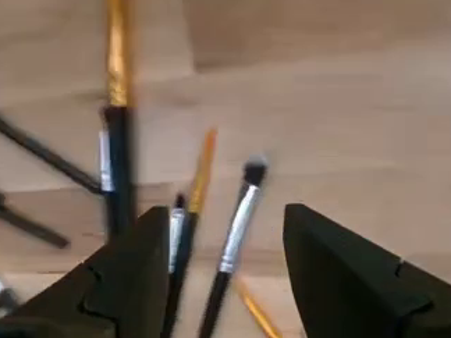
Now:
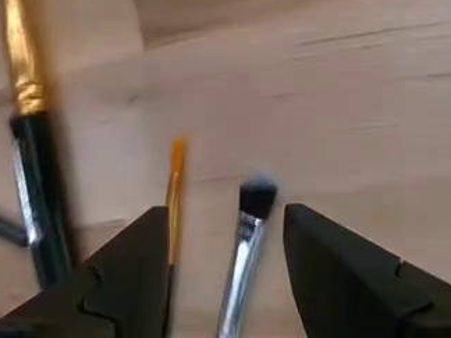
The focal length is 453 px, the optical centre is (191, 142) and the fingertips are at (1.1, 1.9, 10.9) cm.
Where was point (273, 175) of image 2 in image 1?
[266, 159]
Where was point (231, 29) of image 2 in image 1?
[250, 67]
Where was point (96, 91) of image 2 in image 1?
[160, 97]
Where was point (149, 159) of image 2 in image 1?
[189, 144]
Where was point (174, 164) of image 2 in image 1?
[205, 149]
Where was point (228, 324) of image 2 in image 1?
[228, 255]
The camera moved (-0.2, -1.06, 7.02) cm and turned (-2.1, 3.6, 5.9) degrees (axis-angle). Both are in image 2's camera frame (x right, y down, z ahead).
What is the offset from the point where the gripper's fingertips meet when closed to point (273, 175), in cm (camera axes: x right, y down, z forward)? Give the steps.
In image 1: (266, 159)
Lens distortion: small
With the camera's turn undone = (266, 159) rotated by (2.1, -3.6, -5.9) degrees = (238, 136)
Parallax in y = 136 - 175 = -39 px
Pixels from centre = 136 - 142 = -6 px
Depth = (focal length * move down - pixels from centre * move ahead) / parallax = (453 * (-1.06) - (-6) * 7.02) / (-39) = (-480.18 - (-42.12)) / (-39) = -438.06 / (-39) = 11.2 cm
Right of the camera = (x - centre x) * depth / focal length = (273 - 191) * 11.2 / 453 = 2.0 cm
Down from the camera = (y - centre y) * depth / focal length = (175 - 142) * 11.2 / 453 = 0.8 cm
Offset = (right, down, depth) - fingertips = (2.0, 0.8, 11.2) - (1.1, 1.9, 10.9) = (0.9, -1.1, 0.3) cm
Is that point where the fingertips would close? maybe
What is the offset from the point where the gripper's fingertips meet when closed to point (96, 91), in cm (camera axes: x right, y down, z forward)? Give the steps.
In image 1: (160, 97)
Lens distortion: small
With the camera's turn undone = (160, 97) rotated by (2.1, -3.6, -5.9) degrees = (126, 85)
Parallax in x = 126 - 96 = 30 px
Pixels from centre = 126 - 191 = -65 px
Depth = (focal length * move right - pixels from centre * move ahead) / parallax = (453 * (-0.2) - (-65) * 7.02) / 30 = (-90.6 - (-456.3)) / 30 = 365.7 / 30 = 12.2 cm
Right of the camera = (x - centre x) * depth / focal length = (96 - 191) * 12.2 / 453 = -2.6 cm
Down from the camera = (y - centre y) * depth / focal length = (91 - 142) * 12.2 / 453 = -1.4 cm
Offset = (right, down, depth) - fingertips = (-2.6, -1.4, 12.2) - (1.1, 1.9, 10.9) = (-3.7, -3.3, 1.3) cm
Is that point where the fingertips would close? no
